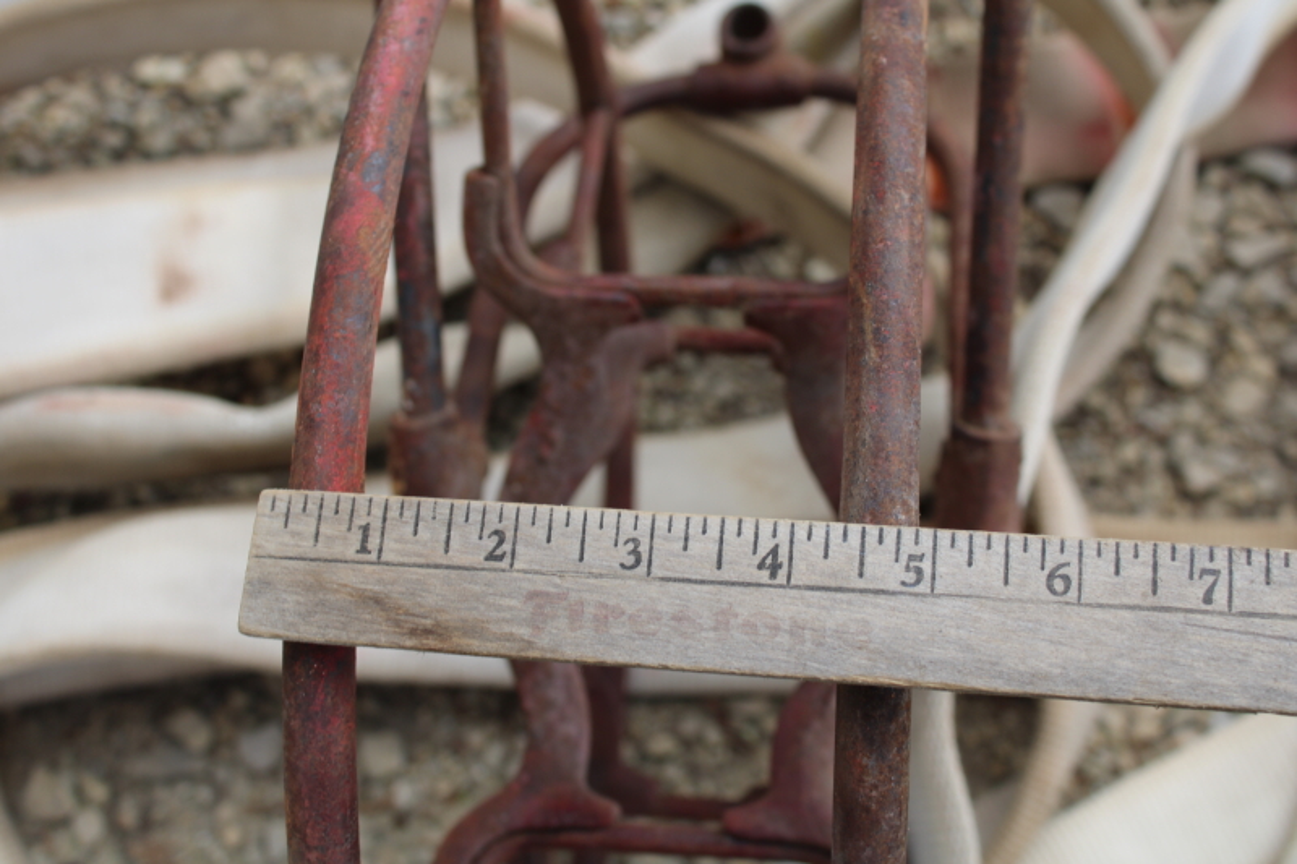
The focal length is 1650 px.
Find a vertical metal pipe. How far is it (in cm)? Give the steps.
Location: (417, 278)
Endpoints: (420, 96), (420, 414)
Span in the image = 414 - 96 = 318 px
Physical span ≈ 7.2 cm
Distance from the camera = focal length · physical span / span in the image = 1650 · 7.2 / 318 = 37.4 cm
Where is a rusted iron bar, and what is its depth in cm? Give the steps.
Location: (657, 843)
Endpoints: (498, 843), (822, 850)
Span in the image = √((822 - 498)² + (850 - 843)²) = 324 px
Physical span ≈ 7.3 cm
Distance from the camera = focal length · physical span / span in the image = 1650 · 7.3 / 324 = 37.2 cm
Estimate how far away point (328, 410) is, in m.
0.295
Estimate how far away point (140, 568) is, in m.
0.471
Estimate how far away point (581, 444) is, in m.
0.394
